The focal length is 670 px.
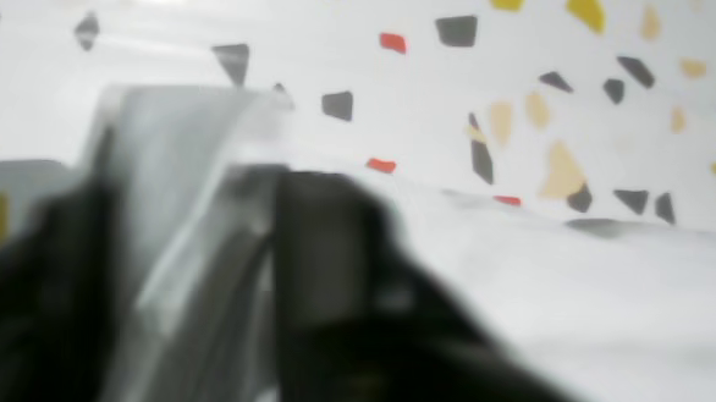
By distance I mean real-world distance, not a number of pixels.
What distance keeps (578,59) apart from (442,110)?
0.152 feet

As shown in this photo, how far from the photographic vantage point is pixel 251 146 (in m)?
0.130

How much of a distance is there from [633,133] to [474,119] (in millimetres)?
50

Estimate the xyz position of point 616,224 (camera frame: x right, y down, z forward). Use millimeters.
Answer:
(62, 7, 182)

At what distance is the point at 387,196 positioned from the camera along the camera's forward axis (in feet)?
0.494

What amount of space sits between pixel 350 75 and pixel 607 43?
79 mm

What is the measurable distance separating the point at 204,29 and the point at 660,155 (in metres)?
0.125

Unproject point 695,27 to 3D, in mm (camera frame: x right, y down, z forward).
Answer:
(91, -47, 214)

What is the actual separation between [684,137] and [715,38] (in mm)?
35

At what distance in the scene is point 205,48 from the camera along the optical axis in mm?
136

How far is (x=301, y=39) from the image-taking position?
0.486 ft

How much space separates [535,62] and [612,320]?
6.5 centimetres

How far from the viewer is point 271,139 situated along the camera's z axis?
13.6 cm

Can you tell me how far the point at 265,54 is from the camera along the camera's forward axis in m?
0.142

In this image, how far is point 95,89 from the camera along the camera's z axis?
12.1 centimetres

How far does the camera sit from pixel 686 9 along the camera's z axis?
214mm

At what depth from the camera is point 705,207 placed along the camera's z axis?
0.655 feet

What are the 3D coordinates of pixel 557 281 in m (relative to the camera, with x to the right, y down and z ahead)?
(0.045, 0.019, 0.166)
